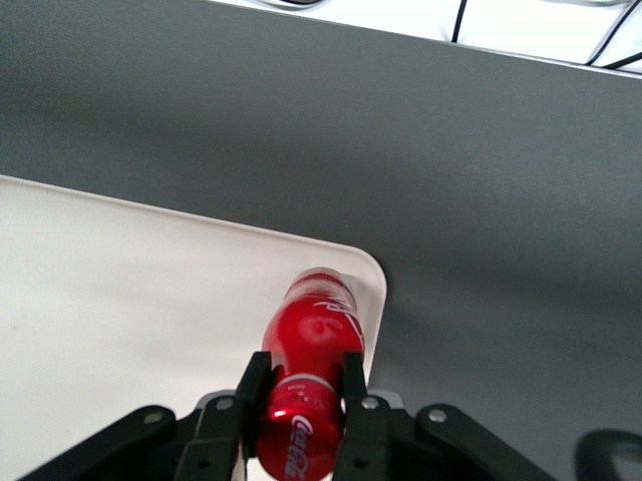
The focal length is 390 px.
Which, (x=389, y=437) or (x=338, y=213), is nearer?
(x=389, y=437)

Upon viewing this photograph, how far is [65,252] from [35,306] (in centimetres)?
5.5

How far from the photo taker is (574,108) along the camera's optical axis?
32.2cm

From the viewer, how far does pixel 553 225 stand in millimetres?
322

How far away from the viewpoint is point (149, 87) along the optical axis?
335 mm

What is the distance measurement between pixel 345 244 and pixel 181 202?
0.146 metres

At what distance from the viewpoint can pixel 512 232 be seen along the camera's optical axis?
32.3 cm

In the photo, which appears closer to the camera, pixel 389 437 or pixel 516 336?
pixel 389 437

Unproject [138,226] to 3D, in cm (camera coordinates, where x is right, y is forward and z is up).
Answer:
(-16.2, 33.4, 1.2)

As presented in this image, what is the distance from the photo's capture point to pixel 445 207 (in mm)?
325

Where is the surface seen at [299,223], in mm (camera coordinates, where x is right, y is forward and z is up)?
(-22, 329, 14)

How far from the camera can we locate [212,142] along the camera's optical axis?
0.332 metres

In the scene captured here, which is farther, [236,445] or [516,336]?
[516,336]

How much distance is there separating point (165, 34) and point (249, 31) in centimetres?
7.4

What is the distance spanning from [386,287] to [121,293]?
0.228m

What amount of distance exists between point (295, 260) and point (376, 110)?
0.145 meters

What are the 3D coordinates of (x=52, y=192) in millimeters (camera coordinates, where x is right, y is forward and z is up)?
(-240, 337, 42)

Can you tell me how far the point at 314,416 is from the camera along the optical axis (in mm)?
117

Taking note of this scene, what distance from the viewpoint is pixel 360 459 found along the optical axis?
0.078 metres

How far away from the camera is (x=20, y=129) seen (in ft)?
1.110

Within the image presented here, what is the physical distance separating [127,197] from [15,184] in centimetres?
10.3
